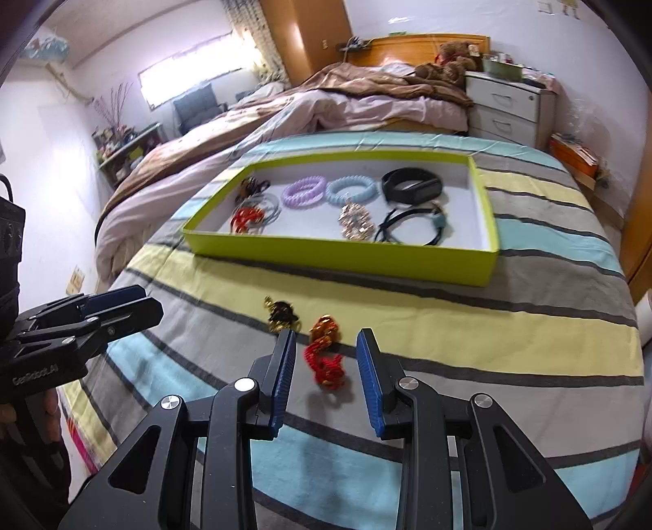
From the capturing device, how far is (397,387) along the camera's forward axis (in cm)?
7.7

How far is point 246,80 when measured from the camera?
213.4 centimetres

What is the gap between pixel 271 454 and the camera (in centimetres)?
10.9

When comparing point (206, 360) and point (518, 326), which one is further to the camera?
point (206, 360)

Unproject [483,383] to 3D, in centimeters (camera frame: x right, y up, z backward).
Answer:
(8.9, -6.1, -11.0)

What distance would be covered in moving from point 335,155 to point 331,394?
25.2 centimetres

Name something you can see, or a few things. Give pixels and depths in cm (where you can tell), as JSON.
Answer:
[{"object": "lime-green box", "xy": [338, 259], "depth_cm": 17.6}, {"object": "red-orange bracelet", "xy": [326, 359]}]

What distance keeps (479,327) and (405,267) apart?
6.3 centimetres

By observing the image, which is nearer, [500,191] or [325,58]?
[500,191]

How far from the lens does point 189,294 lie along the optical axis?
211 millimetres

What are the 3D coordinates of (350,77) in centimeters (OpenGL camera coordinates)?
(19.4, 144.8, -143.3)

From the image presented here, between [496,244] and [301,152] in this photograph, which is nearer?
[496,244]

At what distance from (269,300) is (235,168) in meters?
0.328

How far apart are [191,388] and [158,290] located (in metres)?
0.133

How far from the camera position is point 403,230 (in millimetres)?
200

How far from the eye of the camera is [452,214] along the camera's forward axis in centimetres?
20.2

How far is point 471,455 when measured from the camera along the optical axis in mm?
51

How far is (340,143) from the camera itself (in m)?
0.369
